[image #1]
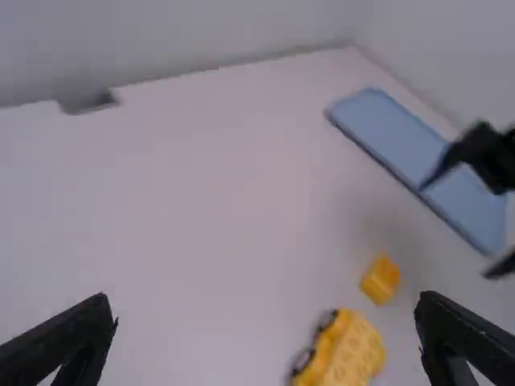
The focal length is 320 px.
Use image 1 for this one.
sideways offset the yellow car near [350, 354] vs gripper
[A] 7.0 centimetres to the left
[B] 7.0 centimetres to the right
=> [B] 7.0 centimetres to the right
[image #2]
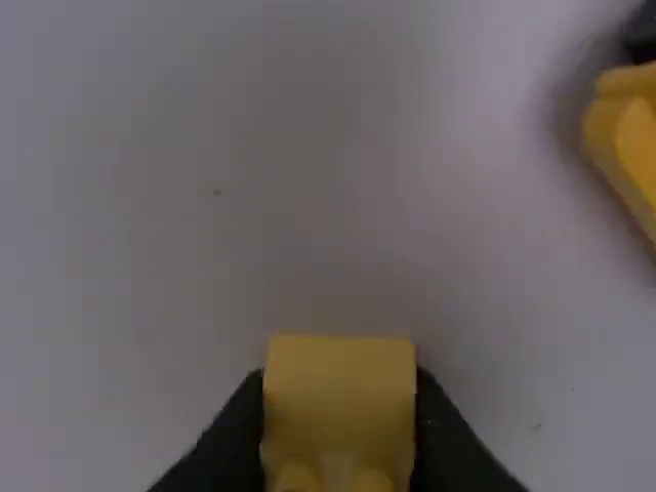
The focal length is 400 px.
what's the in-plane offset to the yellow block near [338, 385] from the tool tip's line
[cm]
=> 0.0 centimetres to the left, 1.5 centimetres up
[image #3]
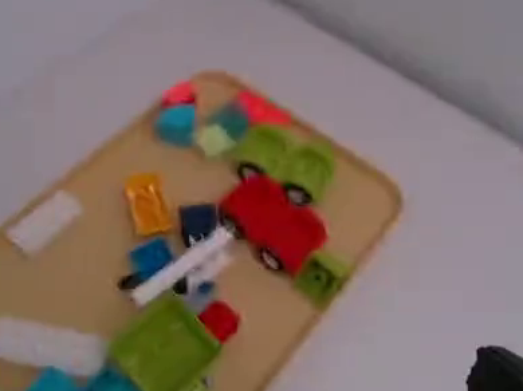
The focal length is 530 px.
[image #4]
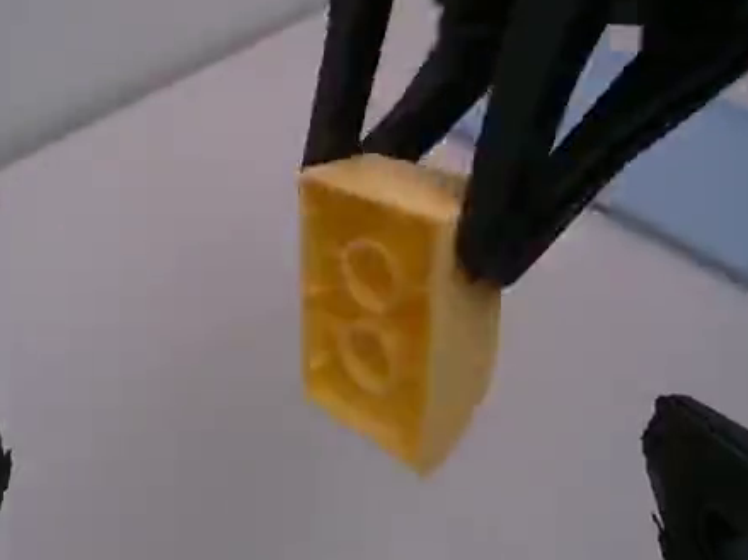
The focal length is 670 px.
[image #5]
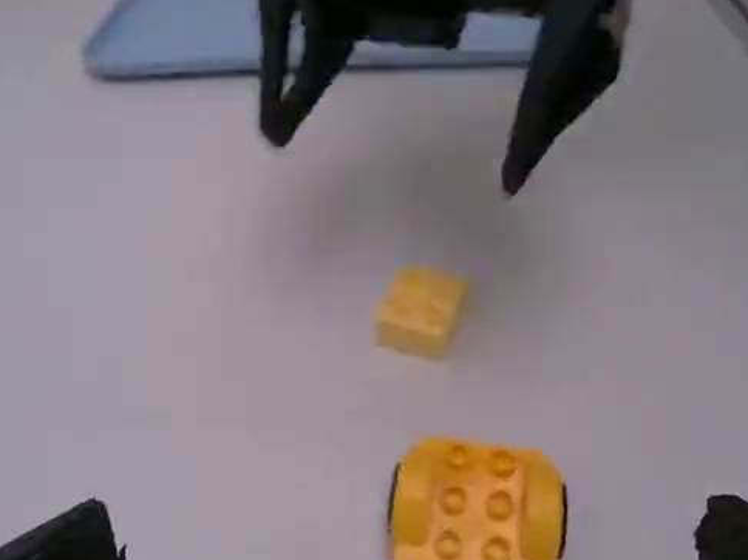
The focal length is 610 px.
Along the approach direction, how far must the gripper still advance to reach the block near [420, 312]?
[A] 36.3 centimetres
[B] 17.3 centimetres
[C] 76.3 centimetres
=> [B] 17.3 centimetres
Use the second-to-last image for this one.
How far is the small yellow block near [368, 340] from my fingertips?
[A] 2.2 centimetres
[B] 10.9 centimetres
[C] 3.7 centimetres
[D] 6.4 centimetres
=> [A] 2.2 centimetres
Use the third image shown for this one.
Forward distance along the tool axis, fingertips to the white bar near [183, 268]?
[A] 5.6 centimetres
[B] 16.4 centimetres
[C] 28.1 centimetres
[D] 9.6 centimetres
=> [C] 28.1 centimetres
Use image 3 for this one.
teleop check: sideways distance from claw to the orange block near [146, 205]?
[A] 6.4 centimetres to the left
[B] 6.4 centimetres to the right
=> [A] 6.4 centimetres to the left
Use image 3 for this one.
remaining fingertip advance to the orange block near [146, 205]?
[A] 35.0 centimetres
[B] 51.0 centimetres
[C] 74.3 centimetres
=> [A] 35.0 centimetres
